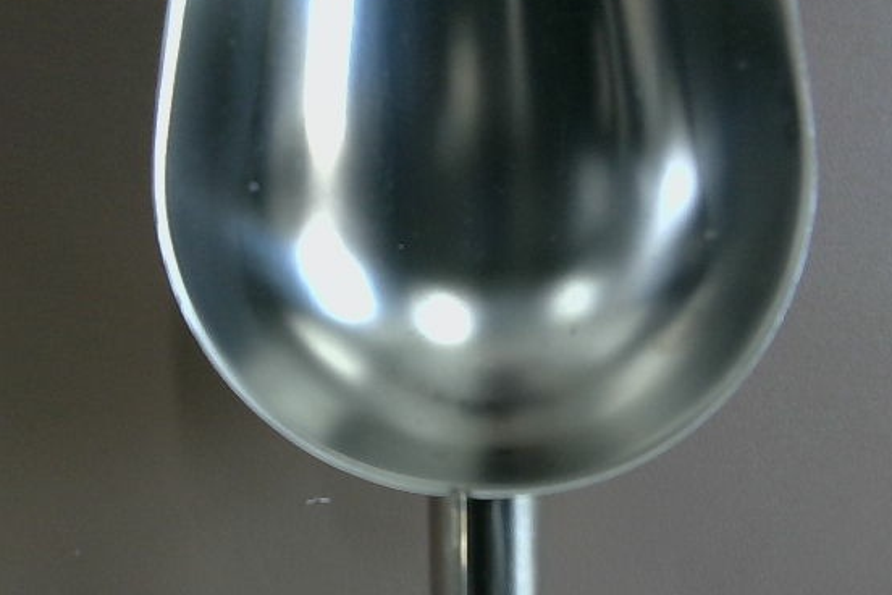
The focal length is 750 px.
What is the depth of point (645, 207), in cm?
13.3
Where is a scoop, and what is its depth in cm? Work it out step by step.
Pixel: (485, 220)
Edges: (214, 363), (753, 363)
Size in pixels = 753 - 214 = 539 px
Actual size ~ 9.4 cm
Depth = focal length * actual size / size in pixels = 750 * 9.4 / 539 = 13.1 cm
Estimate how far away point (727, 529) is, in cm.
19.3
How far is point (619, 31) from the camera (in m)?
0.130
